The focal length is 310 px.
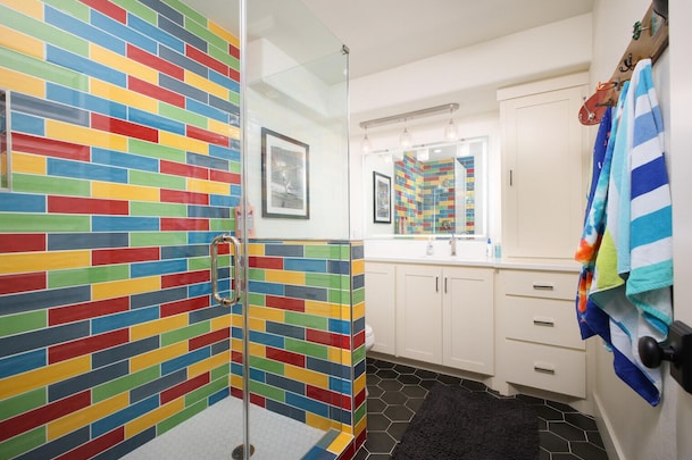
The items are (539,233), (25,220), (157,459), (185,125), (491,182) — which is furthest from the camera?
(491,182)

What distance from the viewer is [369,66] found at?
2551mm

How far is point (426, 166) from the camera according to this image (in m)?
3.00

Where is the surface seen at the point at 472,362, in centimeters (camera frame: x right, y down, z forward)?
(91, 96, 224)

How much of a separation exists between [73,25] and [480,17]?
2171 millimetres

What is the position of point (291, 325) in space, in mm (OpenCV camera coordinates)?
(-293, 511, 1654)

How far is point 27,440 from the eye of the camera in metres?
1.15

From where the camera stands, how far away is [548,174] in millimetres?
2162

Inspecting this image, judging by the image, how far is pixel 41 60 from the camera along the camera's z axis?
1198mm

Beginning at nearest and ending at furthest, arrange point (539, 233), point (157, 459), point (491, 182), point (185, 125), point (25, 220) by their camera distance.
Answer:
1. point (25, 220)
2. point (157, 459)
3. point (185, 125)
4. point (539, 233)
5. point (491, 182)

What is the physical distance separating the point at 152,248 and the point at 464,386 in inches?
86.3

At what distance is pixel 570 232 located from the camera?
2089 mm

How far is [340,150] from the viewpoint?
6.08 ft

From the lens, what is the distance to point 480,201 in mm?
2765

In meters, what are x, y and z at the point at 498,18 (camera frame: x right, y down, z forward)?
(0.97, -1.35, 2.01)

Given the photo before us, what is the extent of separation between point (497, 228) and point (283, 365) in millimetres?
2056

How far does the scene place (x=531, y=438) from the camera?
1643 millimetres

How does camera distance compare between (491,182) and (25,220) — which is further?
(491,182)

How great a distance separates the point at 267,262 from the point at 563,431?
6.16 ft

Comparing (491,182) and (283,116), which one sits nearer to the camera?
(283,116)

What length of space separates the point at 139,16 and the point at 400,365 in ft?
9.37

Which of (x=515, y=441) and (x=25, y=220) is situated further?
(x=515, y=441)

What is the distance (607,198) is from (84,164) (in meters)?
2.06
